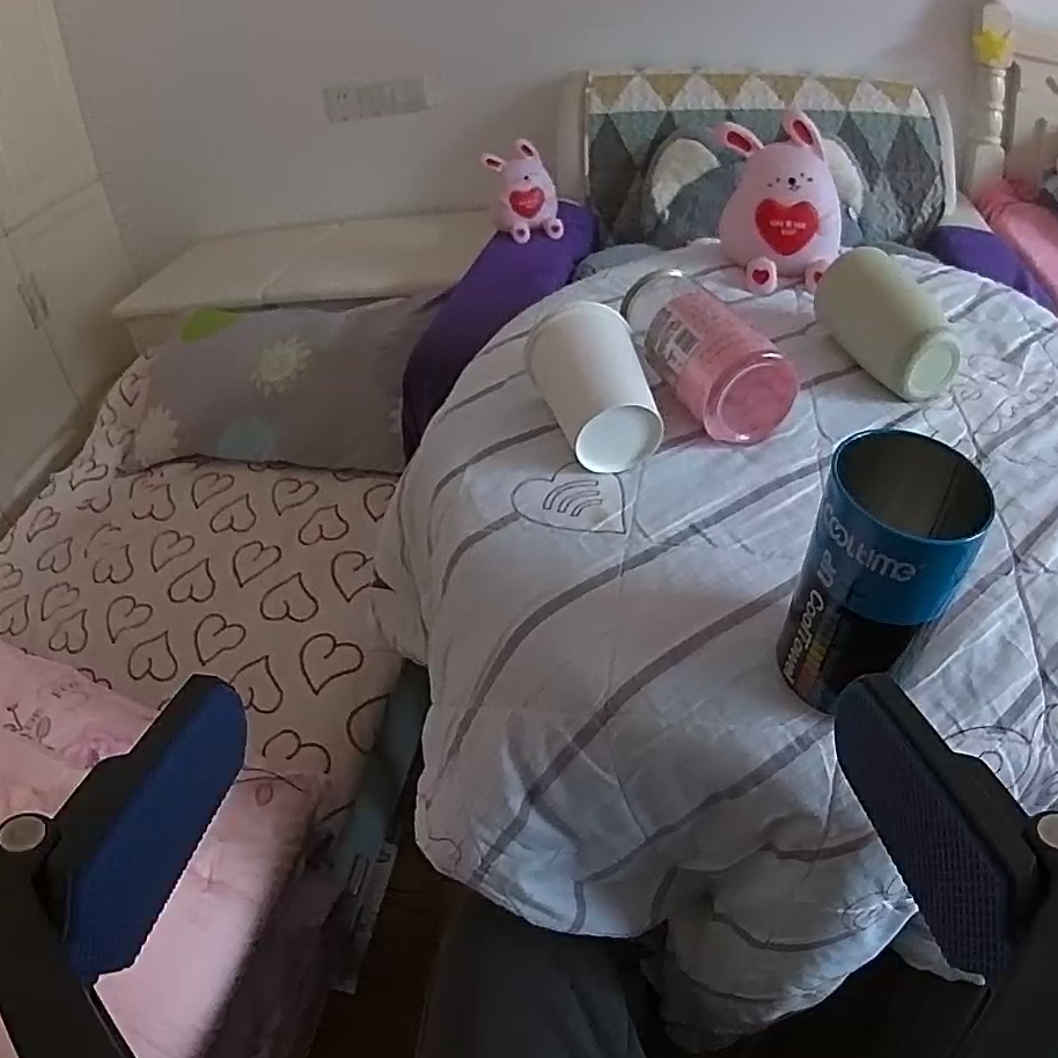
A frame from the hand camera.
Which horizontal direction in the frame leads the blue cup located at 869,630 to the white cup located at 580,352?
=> left
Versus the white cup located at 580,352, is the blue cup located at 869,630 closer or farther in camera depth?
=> closer
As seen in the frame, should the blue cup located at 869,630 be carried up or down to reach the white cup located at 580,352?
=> up
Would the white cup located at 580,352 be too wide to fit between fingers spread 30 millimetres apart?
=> Yes.
